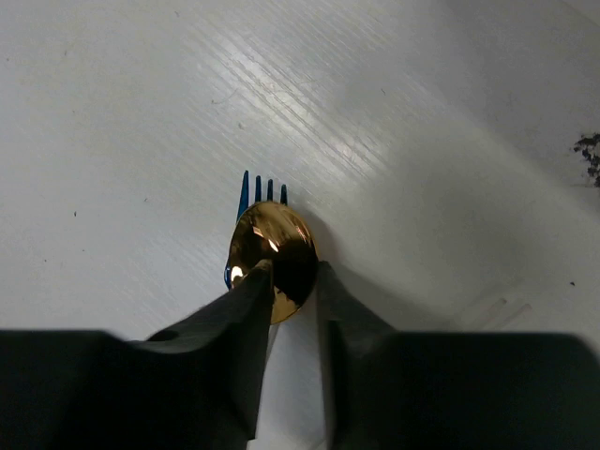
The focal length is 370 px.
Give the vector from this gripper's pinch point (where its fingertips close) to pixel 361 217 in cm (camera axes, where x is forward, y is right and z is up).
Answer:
(-0.4, 2.7, 2.1)

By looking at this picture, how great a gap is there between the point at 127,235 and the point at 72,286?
0.04 metres

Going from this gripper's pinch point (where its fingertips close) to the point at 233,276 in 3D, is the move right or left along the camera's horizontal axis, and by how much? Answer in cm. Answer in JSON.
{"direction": "left", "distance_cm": 2.4}

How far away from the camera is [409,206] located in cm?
14.1

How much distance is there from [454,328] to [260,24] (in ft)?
0.47

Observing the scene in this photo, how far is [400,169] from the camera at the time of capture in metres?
0.14

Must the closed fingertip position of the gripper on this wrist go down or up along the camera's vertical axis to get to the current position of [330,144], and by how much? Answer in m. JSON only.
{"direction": "up", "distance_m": 0.050}

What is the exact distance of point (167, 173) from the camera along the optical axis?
0.16 metres

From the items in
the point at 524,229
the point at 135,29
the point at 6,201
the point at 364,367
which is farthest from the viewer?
the point at 6,201

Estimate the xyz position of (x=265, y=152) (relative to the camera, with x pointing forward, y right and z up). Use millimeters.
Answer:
(151, -17, 29)

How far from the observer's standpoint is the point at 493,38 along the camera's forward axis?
5.08 inches

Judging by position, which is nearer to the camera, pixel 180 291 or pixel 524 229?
pixel 524 229

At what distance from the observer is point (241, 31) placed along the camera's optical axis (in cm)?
14.8

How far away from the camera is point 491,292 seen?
138mm

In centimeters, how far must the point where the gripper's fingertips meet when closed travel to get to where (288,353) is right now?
3.9

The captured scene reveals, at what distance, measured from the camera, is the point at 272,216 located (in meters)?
0.14

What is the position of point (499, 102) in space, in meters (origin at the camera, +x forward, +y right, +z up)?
(0.131, 0.068, 0.043)

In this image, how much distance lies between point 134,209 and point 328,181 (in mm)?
90

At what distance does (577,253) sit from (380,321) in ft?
0.30

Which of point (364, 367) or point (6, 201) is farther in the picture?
point (6, 201)

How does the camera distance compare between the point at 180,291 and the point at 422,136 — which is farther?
the point at 180,291

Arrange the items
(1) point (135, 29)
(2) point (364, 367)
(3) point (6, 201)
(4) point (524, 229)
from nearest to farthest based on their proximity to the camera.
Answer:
(2) point (364, 367)
(4) point (524, 229)
(1) point (135, 29)
(3) point (6, 201)

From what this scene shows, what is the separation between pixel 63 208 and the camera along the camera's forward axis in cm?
17.6

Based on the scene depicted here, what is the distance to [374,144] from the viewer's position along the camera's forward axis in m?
0.14

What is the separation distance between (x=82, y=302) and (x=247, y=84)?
0.433 feet

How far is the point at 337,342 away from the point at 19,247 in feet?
0.62

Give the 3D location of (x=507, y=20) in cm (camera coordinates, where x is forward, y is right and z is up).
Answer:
(12.7, 7.0, 7.1)
